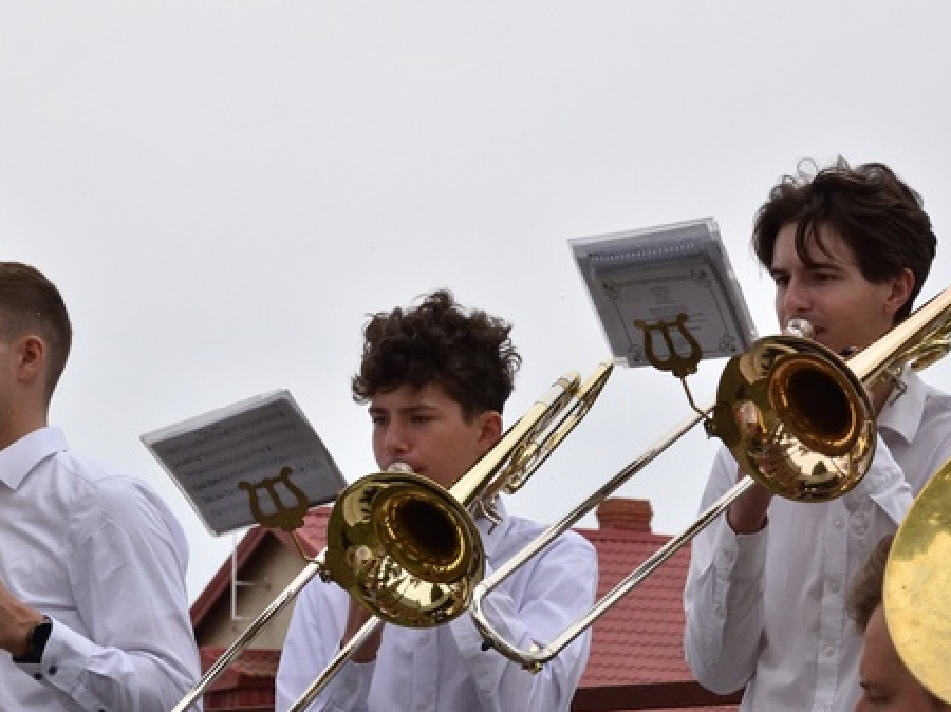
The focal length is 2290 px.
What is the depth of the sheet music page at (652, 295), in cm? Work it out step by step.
Edges: (641, 229), (693, 372)
Real span ≈ 26.1 cm
Span in the image = √((693 − 641)² + (372 − 229)²) = 152 px
Distance from the camera = focal length × real span ÷ span in the image = 2290 × 26.1 ÷ 152 = 393.2 cm
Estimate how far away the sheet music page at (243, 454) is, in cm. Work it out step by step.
Edges: (212, 411), (291, 529)
Real span ≈ 27.4 cm
Span in the image = √((291 − 212)² + (529 − 411)²) = 142 px
Distance from the camera = focal length × real span ÷ span in the image = 2290 × 27.4 ÷ 142 = 441.9 cm
